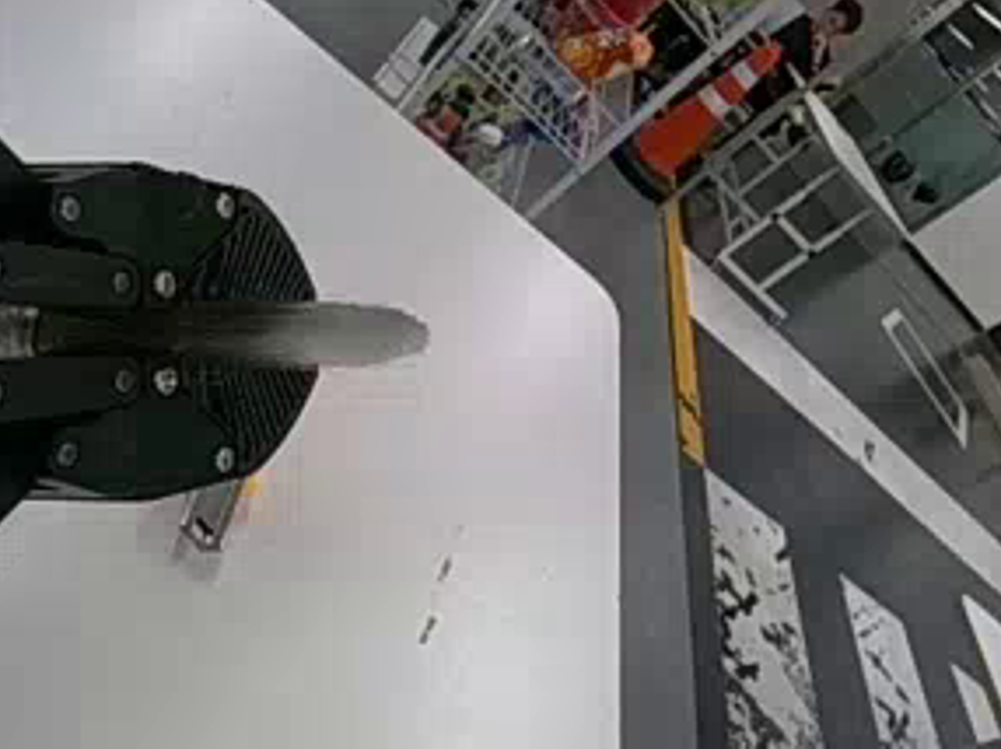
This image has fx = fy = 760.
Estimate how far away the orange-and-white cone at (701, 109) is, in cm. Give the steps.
Real size ≈ 66.6 cm
Edge pixels: (649, 162), (768, 43)
Size in the image = √((768 - 649)² + (162 - 43)²) = 168 px
Depth = focal length × real size / size in the image = 760 × 66.6 / 168 = 301.3 cm
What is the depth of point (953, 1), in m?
5.80
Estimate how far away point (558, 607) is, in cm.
45.8
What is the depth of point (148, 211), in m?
0.15
